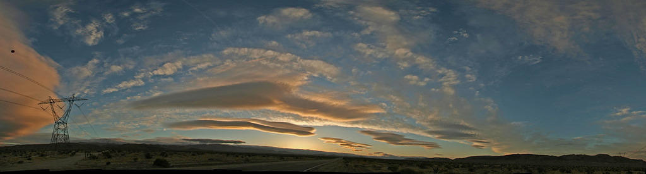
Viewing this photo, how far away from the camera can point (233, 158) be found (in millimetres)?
74812

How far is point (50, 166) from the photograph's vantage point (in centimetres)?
3828

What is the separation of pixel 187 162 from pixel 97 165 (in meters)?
11.6

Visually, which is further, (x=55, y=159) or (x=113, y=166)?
(x=55, y=159)

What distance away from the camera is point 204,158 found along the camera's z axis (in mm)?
64188

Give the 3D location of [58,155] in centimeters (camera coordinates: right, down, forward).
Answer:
(-5409, 1409, 6669)

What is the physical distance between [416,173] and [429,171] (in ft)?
61.4

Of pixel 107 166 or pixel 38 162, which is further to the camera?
pixel 38 162

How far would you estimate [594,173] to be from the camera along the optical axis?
211 feet

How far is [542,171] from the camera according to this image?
56.9m

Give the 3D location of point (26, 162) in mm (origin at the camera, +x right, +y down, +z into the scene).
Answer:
(-39265, 10014, 43062)

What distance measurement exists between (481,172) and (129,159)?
5445 cm

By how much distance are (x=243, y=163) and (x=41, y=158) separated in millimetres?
36173

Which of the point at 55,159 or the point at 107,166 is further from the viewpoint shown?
the point at 55,159

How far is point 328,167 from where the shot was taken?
4425 centimetres

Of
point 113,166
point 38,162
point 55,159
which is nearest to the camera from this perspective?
point 113,166

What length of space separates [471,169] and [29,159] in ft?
234

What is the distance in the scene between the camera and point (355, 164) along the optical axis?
63.1 metres

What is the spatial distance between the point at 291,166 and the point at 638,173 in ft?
196

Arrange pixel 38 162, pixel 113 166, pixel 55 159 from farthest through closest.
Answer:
pixel 55 159, pixel 38 162, pixel 113 166

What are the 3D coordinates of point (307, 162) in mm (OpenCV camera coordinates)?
(-2994, 14666, 63062)

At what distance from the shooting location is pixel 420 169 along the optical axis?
47.4 metres

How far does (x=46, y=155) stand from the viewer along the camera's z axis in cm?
6656
